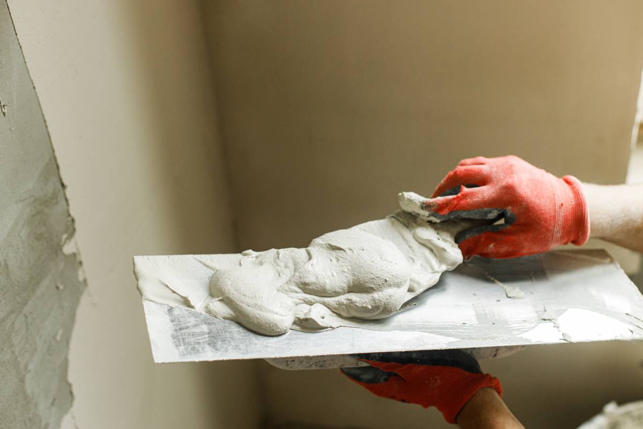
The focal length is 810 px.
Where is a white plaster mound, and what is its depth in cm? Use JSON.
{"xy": [318, 278], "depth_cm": 89.4}
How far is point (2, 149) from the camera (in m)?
0.826
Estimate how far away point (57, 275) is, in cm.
91.3
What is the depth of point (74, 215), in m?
0.936
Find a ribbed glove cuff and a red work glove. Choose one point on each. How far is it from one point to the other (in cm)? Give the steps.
Ribbed glove cuff: at (572, 214), depth ≈ 93.8 cm
Red work glove: at (510, 202), depth ≈ 92.2 cm
Offset in the image plane ≈ 7.6 cm
Depth offset = 93.8 - 92.2 = 1.6 cm
Total distance = sqrt(offset in the image plane^2 + depth offset^2) = sqrt(7.6^2 + 1.6^2) = 7.8 cm
